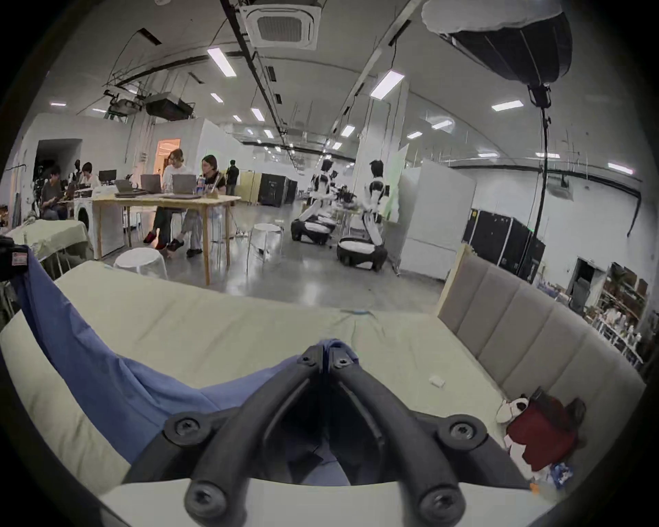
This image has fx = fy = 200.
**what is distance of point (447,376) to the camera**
48 centimeters

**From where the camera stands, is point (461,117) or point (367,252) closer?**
point (367,252)

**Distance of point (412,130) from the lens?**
545 centimeters

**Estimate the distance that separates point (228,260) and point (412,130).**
705 centimeters

